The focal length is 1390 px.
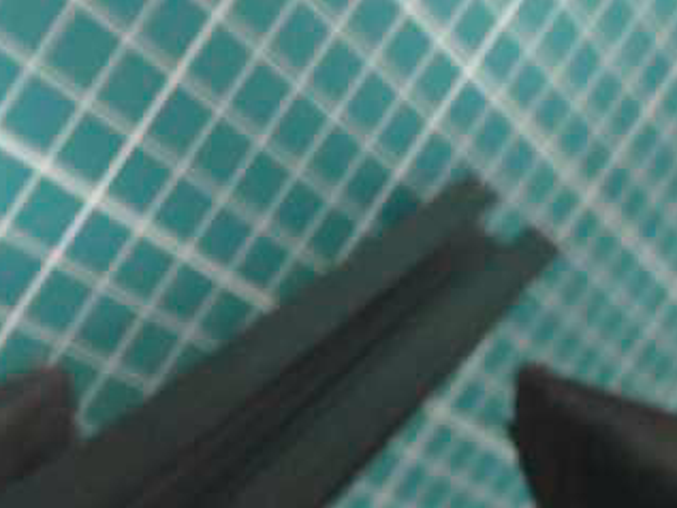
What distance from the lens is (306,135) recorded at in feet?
0.611

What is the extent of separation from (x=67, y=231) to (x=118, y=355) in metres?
0.022

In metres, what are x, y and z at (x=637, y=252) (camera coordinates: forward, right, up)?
(0.256, 0.054, 0.000)

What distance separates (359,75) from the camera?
18.7 cm

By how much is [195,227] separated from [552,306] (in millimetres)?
87

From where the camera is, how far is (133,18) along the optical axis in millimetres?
160

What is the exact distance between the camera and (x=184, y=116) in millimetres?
171

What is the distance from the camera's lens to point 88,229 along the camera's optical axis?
17.0cm

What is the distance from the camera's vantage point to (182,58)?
16.7 centimetres

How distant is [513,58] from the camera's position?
20.7cm

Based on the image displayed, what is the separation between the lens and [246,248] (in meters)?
0.189

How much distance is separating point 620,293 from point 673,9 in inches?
2.26

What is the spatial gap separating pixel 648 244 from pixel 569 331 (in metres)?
0.022

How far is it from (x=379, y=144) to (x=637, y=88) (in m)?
0.055

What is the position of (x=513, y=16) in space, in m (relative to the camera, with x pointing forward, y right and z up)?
(0.202, 0.025, 0.034)

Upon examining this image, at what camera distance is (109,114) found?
0.537ft

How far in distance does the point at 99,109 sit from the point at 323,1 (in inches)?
1.31

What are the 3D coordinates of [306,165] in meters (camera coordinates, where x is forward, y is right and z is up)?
(0.189, -0.004, 0.012)
